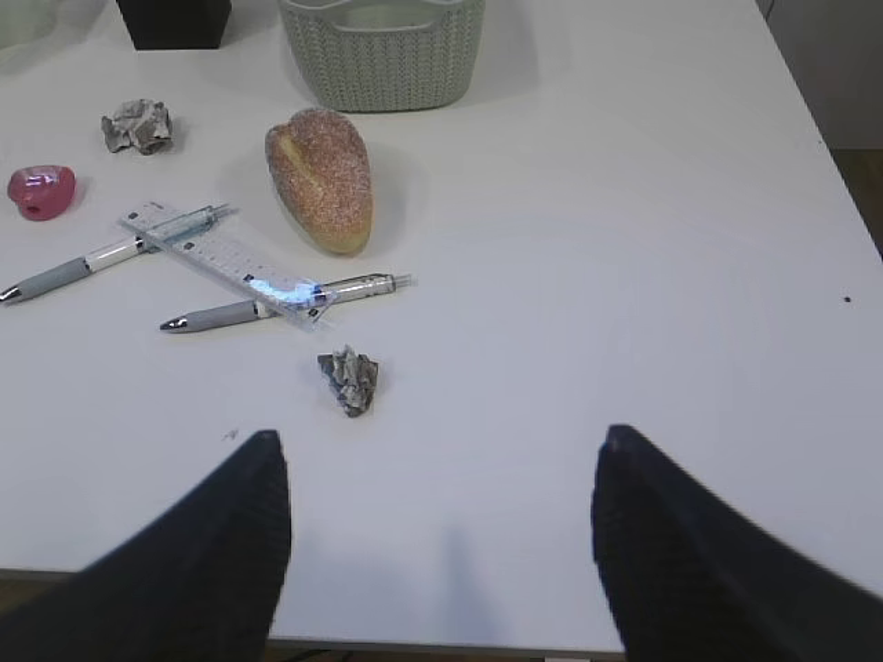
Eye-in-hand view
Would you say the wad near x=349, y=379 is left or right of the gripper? Pretty sure it's left.
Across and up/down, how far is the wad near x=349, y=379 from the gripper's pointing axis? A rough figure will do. It's 4 centimetres left and 11 centimetres down in the gripper's frame.
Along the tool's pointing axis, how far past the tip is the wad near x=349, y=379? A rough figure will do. Roughly 21 centimetres.
